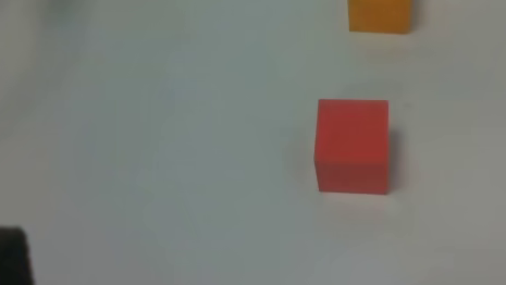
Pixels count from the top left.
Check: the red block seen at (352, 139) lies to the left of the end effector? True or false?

False.

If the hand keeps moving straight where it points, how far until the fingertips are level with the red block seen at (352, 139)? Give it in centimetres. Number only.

22.6

